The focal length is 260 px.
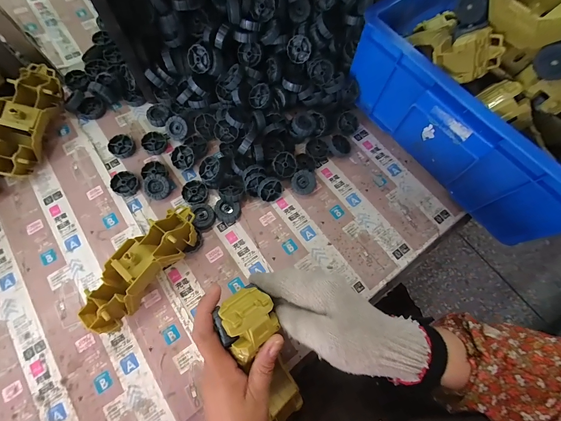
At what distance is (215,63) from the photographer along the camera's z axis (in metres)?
0.415

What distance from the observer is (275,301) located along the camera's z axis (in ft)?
0.917

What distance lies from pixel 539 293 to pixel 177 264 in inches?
52.03

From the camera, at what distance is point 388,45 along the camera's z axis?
367mm

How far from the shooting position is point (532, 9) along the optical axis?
0.280 m

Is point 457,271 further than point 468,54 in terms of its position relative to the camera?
Yes

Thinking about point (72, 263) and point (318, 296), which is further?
point (72, 263)

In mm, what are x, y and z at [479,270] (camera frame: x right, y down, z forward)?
(779, 234, 1046)

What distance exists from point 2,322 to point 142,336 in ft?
0.626

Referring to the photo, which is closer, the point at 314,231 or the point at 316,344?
the point at 316,344

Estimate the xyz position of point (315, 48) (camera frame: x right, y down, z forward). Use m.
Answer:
(0.059, -0.274, 0.450)

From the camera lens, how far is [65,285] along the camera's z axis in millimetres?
353

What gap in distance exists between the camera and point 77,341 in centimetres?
33.0

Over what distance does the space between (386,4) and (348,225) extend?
326mm

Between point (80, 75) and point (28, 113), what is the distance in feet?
0.407

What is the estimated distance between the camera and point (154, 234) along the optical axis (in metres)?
0.339

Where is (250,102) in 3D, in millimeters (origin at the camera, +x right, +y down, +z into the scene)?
(-52, -181, 442)

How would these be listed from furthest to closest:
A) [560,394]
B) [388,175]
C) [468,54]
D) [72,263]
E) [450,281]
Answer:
[450,281]
[388,175]
[72,263]
[468,54]
[560,394]

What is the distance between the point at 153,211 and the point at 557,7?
534 mm

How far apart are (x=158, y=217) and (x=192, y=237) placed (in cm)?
8.3

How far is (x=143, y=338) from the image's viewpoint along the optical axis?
1.098 feet

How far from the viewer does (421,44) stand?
0.359 m

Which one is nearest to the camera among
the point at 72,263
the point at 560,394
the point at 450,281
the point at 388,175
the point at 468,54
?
the point at 560,394
